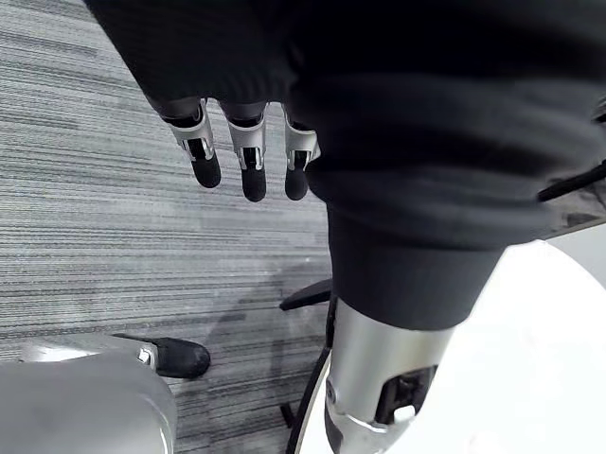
distance from camera to the spot at pixel (513, 416): 37.4 centimetres
depth at the spot at pixel (170, 201): 66.0 centimetres
farther of the spot at pixel (83, 265) and the spot at pixel (498, 359): The spot at pixel (83, 265)
